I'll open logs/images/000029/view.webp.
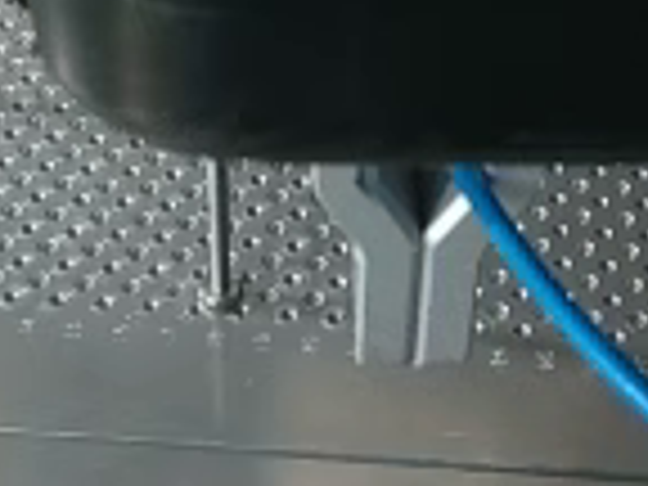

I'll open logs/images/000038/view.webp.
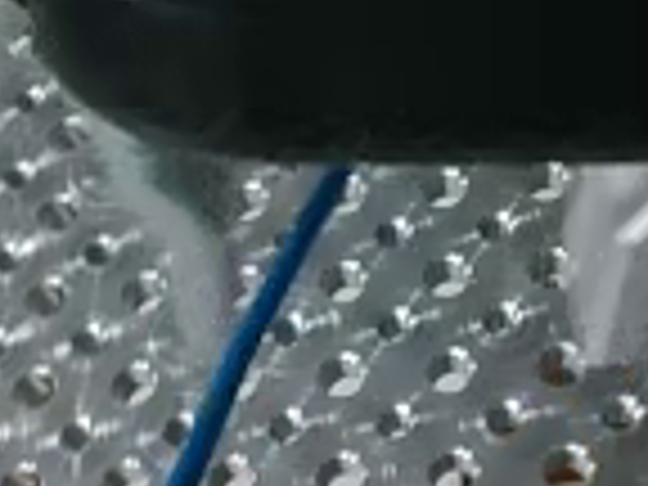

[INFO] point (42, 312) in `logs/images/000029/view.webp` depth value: 58.1 centimeters
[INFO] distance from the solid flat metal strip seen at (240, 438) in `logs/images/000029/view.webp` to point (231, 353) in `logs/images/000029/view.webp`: 4.2 centimeters
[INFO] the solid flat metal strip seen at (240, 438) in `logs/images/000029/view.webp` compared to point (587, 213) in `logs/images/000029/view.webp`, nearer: The solid flat metal strip seen at (240, 438) in `logs/images/000029/view.webp`
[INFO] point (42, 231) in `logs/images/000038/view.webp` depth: 28.5 centimeters
